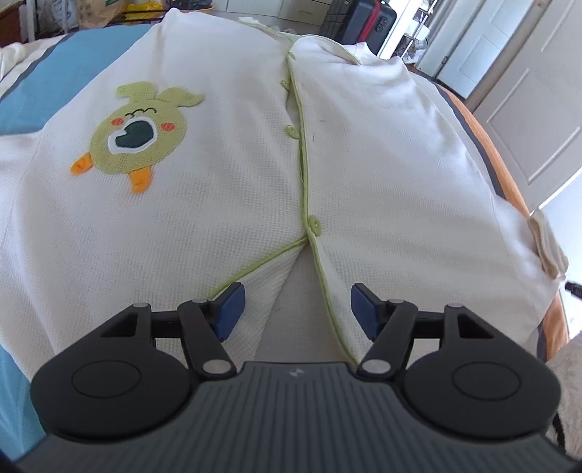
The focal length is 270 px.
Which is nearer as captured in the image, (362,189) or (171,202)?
(171,202)

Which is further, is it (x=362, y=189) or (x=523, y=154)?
(x=523, y=154)

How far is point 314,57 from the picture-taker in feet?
1.199

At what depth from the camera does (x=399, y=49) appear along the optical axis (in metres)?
1.235

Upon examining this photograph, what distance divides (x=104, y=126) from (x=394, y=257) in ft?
0.922

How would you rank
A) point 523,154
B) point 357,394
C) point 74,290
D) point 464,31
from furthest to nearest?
1. point 464,31
2. point 523,154
3. point 74,290
4. point 357,394

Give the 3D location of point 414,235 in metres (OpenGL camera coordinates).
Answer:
(0.101, -0.008, -0.216)

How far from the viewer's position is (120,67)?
0.247 metres

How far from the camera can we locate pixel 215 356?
6.4 centimetres

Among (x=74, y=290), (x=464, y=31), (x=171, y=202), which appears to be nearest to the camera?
(x=74, y=290)

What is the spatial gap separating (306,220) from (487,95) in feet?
6.281

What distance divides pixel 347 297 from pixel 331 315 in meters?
0.017

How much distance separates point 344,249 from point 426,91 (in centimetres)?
42.7

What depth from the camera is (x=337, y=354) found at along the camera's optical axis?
0.157m

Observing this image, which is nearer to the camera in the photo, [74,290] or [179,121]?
[74,290]

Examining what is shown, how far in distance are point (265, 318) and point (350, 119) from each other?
229 millimetres

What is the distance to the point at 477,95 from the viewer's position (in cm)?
142.8

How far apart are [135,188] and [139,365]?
0.160 m

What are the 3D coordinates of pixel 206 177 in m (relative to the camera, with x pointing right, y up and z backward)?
(-0.068, 0.037, -0.198)

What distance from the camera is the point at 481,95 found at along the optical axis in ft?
4.540

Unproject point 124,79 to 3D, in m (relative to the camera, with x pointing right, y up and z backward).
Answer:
(-0.200, 0.171, -0.237)

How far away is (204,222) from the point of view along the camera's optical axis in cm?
17.7

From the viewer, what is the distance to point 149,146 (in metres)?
0.200
